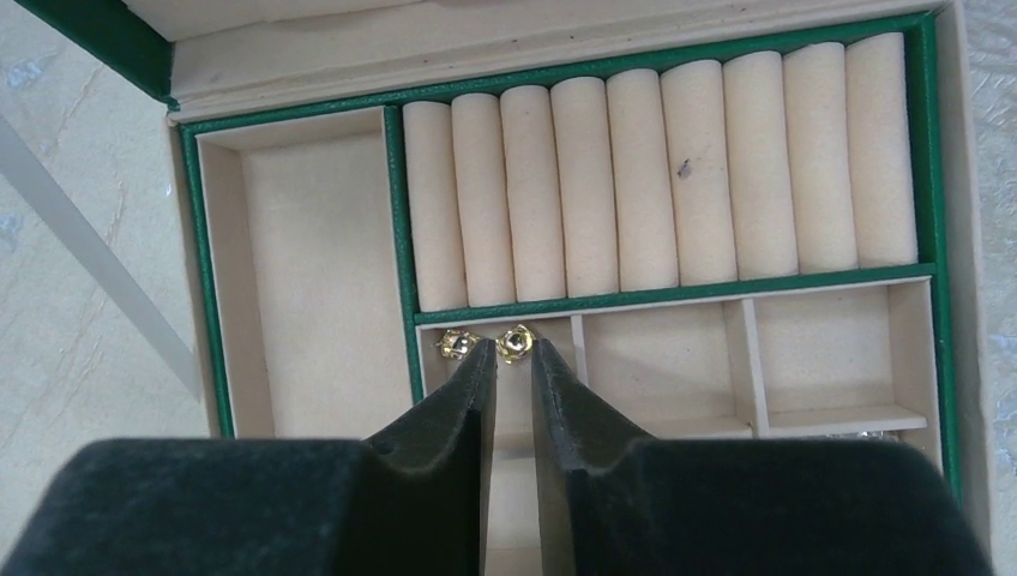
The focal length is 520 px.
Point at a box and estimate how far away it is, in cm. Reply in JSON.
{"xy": [284, 93], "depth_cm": 15.4}
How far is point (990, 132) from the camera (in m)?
0.186
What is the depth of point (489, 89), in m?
0.150
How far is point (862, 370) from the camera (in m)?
0.156
